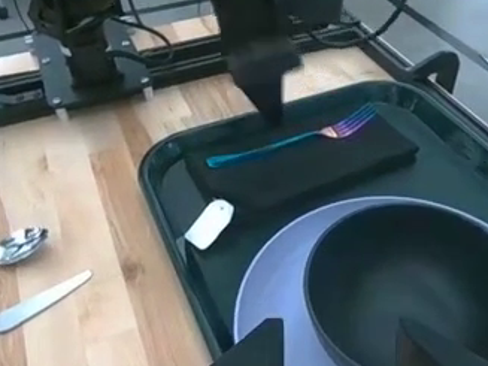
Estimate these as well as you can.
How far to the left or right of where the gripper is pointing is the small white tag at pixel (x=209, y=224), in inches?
Just about 3.6 inches left.
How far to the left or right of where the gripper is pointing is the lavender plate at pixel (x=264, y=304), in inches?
Just about 1.3 inches left.
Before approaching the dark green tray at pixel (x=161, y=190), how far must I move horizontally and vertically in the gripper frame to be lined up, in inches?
It's 5.9 inches left and 2.4 inches down in the gripper's frame.
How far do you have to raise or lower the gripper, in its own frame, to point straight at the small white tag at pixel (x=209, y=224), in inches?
Move the gripper 3.2 inches down.
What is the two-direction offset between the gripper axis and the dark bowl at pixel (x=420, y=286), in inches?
Aligning the claw with the dark bowl at pixel (x=420, y=286) in the gripper's own frame takes 3.5 inches right and 4.0 inches down.
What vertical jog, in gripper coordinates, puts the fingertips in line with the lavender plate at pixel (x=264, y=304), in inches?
The TCP, moving up or down in the gripper's frame to center on the lavender plate at pixel (x=264, y=304), needs to go 4.7 inches down.
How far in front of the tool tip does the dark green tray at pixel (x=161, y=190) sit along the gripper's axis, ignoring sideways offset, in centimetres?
The dark green tray at pixel (x=161, y=190): 40.0 centimetres.
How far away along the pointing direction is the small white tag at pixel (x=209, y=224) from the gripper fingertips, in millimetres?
Estimated 343 millimetres.
